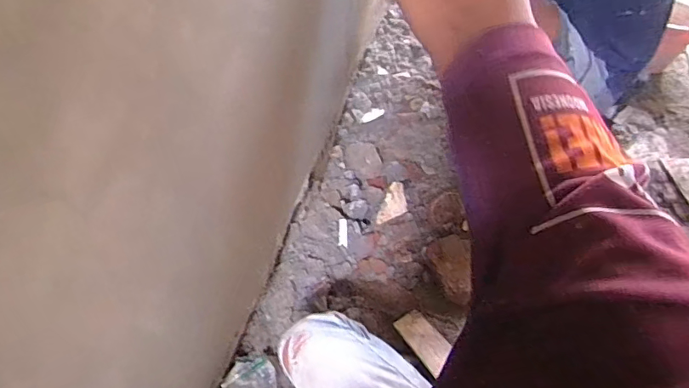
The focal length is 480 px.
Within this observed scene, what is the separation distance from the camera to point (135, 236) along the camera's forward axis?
446mm

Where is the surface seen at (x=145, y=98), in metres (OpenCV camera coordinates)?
(-0.165, -0.079, 0.398)

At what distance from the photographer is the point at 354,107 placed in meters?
1.364

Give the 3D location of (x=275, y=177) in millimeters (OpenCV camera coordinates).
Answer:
(-126, -30, 871)

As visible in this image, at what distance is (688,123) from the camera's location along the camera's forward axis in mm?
1506

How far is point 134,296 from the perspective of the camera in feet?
1.539

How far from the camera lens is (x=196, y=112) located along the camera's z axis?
497 millimetres

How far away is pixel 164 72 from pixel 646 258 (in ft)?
1.242

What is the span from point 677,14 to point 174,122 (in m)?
1.675

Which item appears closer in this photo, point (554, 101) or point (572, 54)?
point (554, 101)

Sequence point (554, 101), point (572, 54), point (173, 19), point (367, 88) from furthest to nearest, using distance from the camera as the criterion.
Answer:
point (367, 88) > point (572, 54) > point (173, 19) > point (554, 101)

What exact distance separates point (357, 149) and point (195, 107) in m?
0.794

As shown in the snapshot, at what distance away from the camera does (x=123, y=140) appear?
0.387 meters

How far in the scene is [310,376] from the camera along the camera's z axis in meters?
0.729

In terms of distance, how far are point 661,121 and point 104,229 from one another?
1596 millimetres

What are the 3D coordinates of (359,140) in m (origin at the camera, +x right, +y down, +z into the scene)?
(0.041, -0.148, 1.334)

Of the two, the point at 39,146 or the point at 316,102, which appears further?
the point at 316,102

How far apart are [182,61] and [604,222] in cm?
37.5

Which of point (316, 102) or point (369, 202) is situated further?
point (369, 202)

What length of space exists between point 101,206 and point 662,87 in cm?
180.5

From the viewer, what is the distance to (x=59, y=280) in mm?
354

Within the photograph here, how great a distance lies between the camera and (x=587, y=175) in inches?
8.97

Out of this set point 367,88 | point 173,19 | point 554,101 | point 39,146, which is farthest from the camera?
point 367,88
